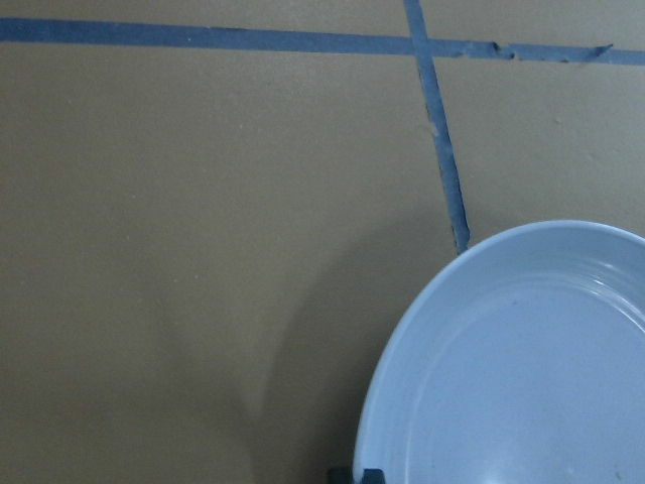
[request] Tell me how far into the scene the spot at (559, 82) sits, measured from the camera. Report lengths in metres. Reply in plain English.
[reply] The spot at (559, 82) sits about 0.267 m away.
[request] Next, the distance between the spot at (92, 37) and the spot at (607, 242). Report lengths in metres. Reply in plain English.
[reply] Approximately 0.230 m.
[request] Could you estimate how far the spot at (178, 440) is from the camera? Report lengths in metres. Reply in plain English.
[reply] About 0.165 m.
